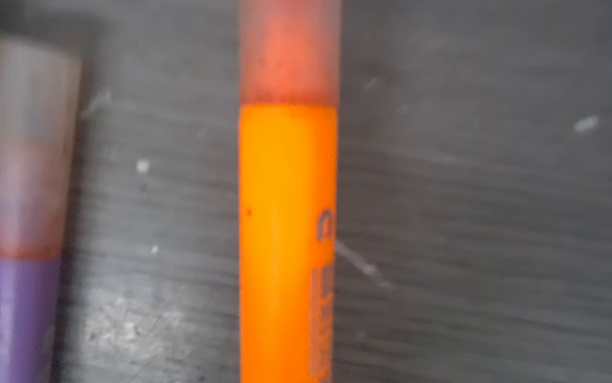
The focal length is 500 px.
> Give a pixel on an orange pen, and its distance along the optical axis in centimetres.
(286,295), 7.2 cm
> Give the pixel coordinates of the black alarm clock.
No black alarm clock in view, so I can't say.
